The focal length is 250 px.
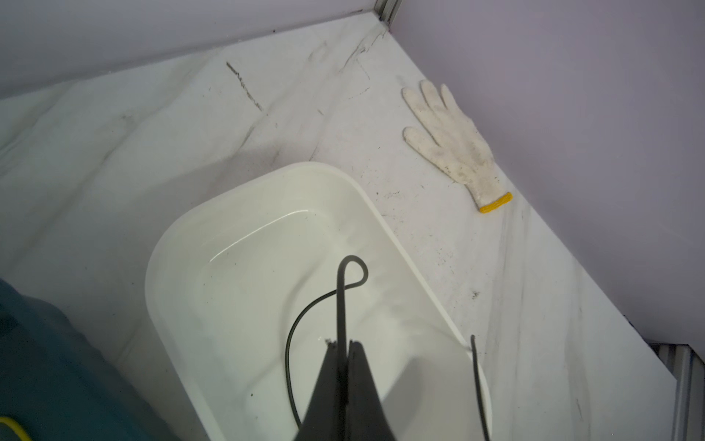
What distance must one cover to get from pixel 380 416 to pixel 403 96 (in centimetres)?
38.9

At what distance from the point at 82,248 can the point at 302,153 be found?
0.198 meters

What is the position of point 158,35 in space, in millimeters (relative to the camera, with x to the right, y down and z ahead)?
(-207, -188, 273)

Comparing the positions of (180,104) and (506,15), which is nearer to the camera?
(180,104)

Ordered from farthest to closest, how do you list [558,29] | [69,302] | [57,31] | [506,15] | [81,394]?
[506,15]
[558,29]
[57,31]
[69,302]
[81,394]

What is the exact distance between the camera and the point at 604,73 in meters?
0.315

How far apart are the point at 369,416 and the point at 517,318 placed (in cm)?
32.4

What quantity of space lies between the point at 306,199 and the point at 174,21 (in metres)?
0.243

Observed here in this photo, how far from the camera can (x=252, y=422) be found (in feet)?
0.591

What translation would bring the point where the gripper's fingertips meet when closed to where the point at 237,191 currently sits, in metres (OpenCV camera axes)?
(-0.076, -0.068, 0.082)

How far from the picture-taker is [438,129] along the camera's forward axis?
367 millimetres

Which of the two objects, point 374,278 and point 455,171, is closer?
point 374,278

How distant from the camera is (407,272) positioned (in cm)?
20.6

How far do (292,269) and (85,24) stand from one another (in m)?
0.286

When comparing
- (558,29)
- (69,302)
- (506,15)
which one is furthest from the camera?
(506,15)

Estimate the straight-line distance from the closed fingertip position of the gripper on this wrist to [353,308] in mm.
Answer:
148

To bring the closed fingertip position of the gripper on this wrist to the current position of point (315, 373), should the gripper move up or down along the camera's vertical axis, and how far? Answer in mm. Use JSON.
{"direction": "down", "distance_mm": 72}

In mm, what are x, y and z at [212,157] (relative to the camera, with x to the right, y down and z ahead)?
(-133, -55, 246)

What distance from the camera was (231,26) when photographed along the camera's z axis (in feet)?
1.035

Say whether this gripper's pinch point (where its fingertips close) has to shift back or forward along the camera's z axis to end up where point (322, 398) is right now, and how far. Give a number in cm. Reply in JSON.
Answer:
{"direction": "back", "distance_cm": 2.7}

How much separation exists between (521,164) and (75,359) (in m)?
0.565

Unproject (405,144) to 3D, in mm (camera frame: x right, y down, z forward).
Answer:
(81, -93, 341)

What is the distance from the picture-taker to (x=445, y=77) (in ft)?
1.501

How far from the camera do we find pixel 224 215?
0.182m

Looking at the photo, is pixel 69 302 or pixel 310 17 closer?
pixel 69 302

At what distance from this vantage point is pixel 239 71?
0.293 metres

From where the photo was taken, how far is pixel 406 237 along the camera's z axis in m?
0.289
